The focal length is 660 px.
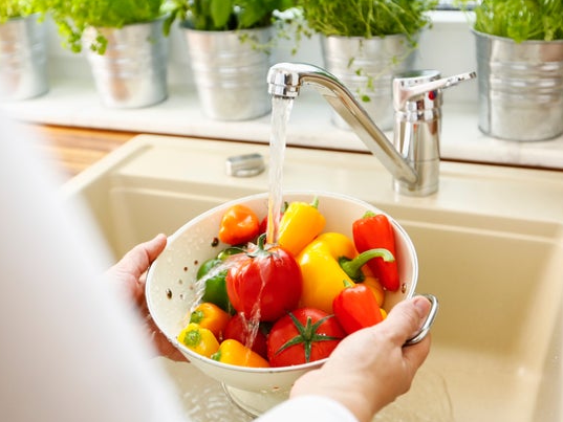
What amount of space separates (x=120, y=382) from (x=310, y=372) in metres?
0.29

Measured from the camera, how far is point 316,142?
1.07m

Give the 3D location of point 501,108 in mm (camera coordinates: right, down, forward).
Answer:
(320, -149, 957)

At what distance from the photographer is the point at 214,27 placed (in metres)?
1.06

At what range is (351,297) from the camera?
0.66 meters

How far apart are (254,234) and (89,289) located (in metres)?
0.56

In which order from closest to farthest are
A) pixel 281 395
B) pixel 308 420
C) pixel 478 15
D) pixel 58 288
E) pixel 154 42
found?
pixel 58 288 < pixel 308 420 < pixel 281 395 < pixel 478 15 < pixel 154 42

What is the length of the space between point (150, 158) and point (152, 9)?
0.25 m

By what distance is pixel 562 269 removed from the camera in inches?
31.1

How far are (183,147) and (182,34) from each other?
23 centimetres

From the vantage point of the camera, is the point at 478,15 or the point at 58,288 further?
the point at 478,15

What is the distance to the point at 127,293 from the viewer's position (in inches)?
28.4

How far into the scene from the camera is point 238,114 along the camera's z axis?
43.8 inches

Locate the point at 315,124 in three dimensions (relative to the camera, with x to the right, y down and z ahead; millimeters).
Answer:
(56, -146, 1103)

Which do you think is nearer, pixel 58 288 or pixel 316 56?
pixel 58 288

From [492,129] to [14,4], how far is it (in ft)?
2.82

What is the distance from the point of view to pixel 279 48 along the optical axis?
1.21m

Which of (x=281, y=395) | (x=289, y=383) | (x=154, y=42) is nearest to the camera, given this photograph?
(x=289, y=383)

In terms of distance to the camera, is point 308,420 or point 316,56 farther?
point 316,56

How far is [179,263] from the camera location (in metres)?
0.78

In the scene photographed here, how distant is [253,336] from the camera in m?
0.70

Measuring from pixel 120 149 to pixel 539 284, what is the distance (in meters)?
0.69

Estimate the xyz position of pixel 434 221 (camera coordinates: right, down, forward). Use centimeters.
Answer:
(21, 1, 88)
